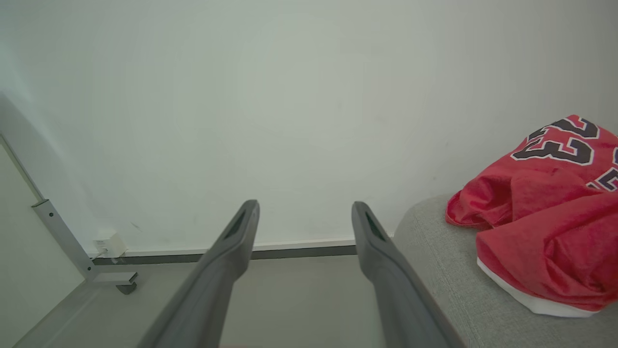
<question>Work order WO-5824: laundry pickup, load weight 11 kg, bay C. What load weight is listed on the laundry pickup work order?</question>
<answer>The listed load weight is 11 kg.</answer>
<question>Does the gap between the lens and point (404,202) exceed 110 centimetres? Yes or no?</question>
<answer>no</answer>
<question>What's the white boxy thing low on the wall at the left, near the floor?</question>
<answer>It's a small white box fixed low on the wall, possibly an outlet or cable box.</answer>
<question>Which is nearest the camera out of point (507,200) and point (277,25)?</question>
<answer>point (507,200)</answer>
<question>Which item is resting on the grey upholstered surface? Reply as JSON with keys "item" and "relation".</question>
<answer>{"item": "red jersey", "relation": "on"}</answer>
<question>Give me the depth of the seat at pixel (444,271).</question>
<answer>approximately 27.8 centimetres</answer>
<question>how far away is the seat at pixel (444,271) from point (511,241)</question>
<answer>approximately 9.0 centimetres</answer>
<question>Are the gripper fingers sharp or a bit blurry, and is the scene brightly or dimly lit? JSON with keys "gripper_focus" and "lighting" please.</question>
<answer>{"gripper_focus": "a bit blurry", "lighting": "dim"}</answer>
